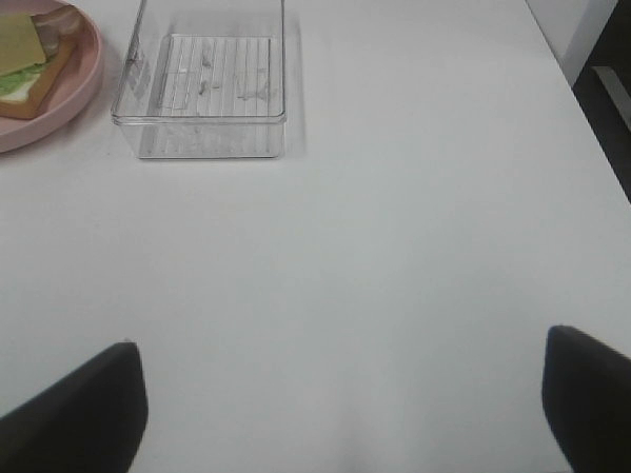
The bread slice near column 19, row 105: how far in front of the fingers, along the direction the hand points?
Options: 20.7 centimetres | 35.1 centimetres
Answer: 35.1 centimetres
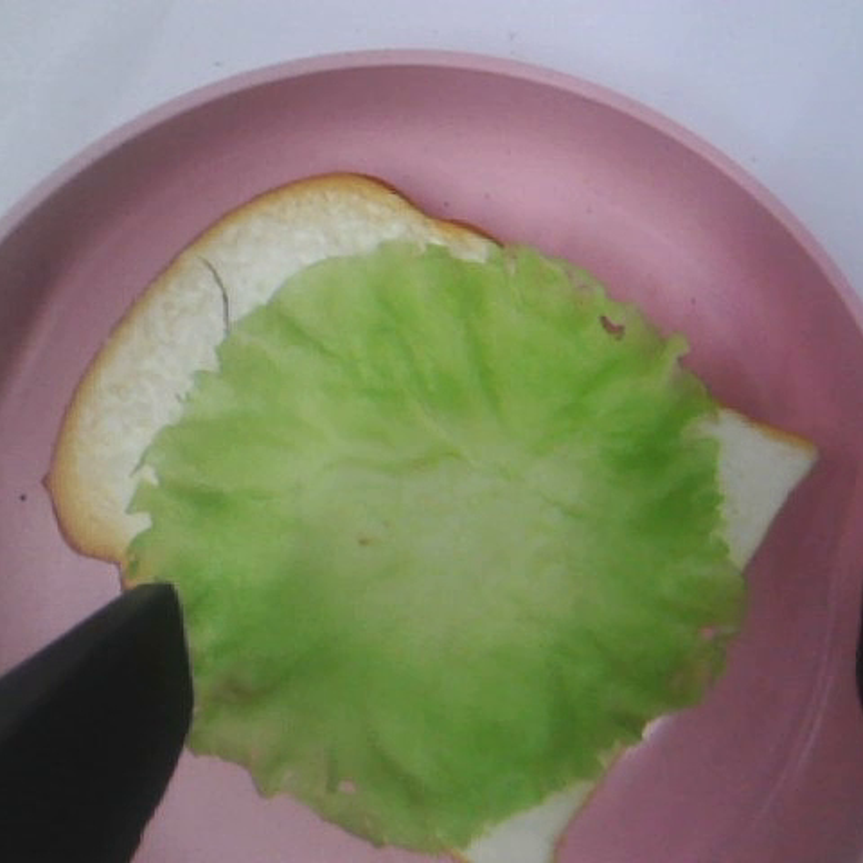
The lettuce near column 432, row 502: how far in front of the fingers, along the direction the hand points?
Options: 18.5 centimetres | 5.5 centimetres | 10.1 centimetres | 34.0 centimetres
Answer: 5.5 centimetres
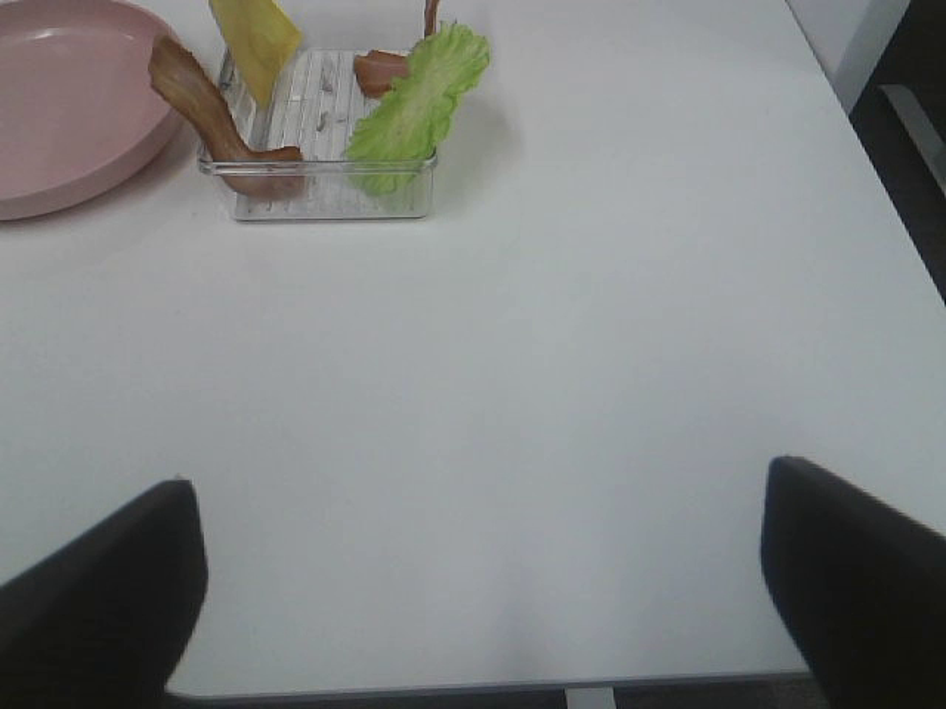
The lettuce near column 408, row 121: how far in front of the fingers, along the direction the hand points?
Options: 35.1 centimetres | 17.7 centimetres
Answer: 35.1 centimetres
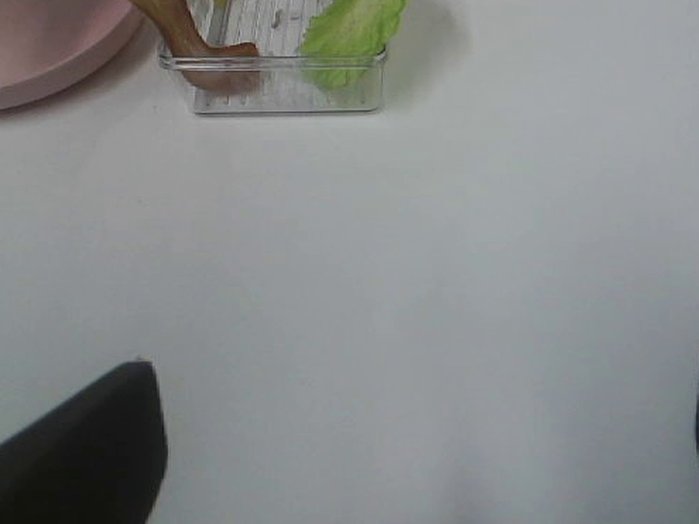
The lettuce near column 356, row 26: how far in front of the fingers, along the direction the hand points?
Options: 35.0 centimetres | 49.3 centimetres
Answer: 35.0 centimetres
